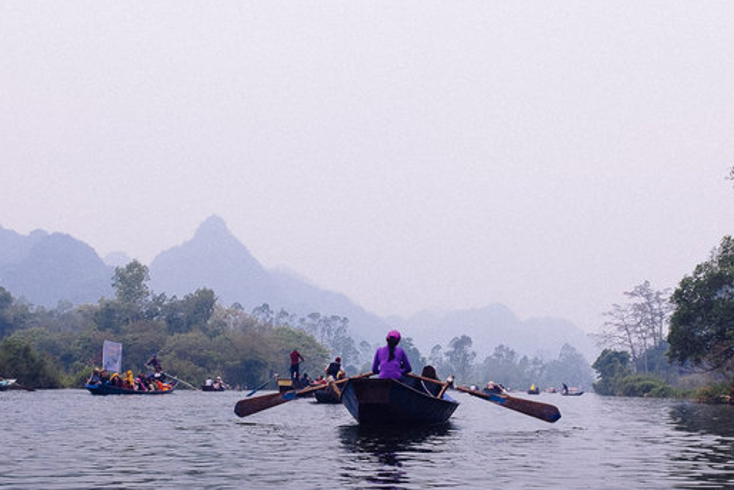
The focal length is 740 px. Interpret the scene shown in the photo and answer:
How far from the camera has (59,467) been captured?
29.9ft

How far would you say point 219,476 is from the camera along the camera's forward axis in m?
8.61

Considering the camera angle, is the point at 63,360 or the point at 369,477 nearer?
the point at 369,477

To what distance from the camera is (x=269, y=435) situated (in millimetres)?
14177

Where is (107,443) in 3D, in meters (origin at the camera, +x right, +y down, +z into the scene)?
(-4.31, 3.30, 12.20)

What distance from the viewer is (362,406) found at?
13.7 metres

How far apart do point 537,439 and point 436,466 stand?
220 inches

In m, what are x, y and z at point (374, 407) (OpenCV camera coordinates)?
(0.15, 3.04, 13.75)

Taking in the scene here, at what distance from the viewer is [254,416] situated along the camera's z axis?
67.6 feet

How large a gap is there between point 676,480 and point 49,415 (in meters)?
15.8

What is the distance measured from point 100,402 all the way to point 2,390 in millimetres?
13322

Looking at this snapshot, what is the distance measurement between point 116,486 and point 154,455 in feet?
9.95

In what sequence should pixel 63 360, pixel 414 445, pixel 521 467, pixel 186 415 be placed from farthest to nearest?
1. pixel 63 360
2. pixel 186 415
3. pixel 414 445
4. pixel 521 467

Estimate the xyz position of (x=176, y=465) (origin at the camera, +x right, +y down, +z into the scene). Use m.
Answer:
(-2.50, 2.89, 9.63)

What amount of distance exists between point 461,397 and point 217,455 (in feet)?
159

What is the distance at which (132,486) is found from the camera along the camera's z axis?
782 cm

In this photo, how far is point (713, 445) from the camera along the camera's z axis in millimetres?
13335

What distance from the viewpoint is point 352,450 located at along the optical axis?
11.3m

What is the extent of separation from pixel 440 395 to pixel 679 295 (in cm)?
3386

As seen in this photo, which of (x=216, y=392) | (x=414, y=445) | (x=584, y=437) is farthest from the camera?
(x=216, y=392)

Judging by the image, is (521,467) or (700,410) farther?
(700,410)

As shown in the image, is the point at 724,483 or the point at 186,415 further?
the point at 186,415

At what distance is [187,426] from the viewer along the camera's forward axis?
16461 millimetres
